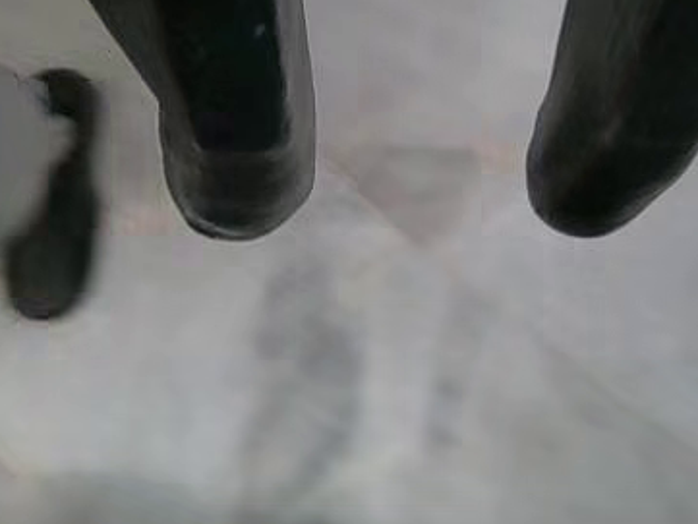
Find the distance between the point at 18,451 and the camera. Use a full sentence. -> The distance between the camera and the point at 18,451 comes out to 57.4cm.
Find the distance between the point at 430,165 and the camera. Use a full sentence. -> The distance between the camera and the point at 430,165 comes out to 60.8cm.
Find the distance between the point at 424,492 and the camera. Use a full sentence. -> The distance between the camera and the point at 424,492 comes out to 59.9cm.
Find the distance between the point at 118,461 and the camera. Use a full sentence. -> The distance between the camera and the point at 118,461 comes out to 58.1cm.
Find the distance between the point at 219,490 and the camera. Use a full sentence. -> The distance between the camera and the point at 219,490 comes out to 58.6cm.
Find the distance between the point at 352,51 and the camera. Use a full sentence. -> The distance between the camera and the point at 352,51 comes out to 60.7cm.
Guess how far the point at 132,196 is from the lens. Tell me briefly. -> The point at 132,196 appears at a camera distance of 59.2cm.
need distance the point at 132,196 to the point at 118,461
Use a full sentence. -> A straight line from the point at 132,196 to the point at 118,461 would be 20.0cm long.
